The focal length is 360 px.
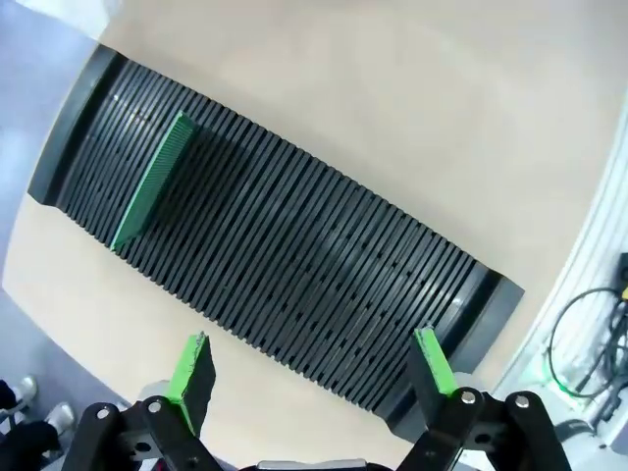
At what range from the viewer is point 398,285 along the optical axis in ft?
1.009

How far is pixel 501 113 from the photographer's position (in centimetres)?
31.5

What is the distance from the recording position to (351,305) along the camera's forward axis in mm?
311

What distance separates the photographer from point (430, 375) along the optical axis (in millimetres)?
109

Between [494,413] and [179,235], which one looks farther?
[179,235]

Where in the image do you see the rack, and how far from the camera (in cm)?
(293, 260), 31.4 cm

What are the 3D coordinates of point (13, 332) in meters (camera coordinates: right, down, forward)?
(-1.400, 0.426, 1.191)

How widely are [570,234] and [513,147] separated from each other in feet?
0.384

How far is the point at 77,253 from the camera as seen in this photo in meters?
0.331

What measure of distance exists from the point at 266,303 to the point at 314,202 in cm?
10.1

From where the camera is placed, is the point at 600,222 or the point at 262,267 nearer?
the point at 262,267

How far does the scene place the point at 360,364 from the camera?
0.314 m

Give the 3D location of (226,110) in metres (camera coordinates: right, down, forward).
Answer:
(-0.080, -0.119, 0.304)

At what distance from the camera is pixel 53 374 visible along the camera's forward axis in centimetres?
119.3

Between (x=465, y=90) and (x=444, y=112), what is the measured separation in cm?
3.6

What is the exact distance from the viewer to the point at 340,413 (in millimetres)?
325

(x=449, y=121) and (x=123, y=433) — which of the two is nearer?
(x=123, y=433)

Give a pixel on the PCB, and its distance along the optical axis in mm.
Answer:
(152, 181), 268 mm

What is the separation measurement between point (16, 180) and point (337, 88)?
4.837ft
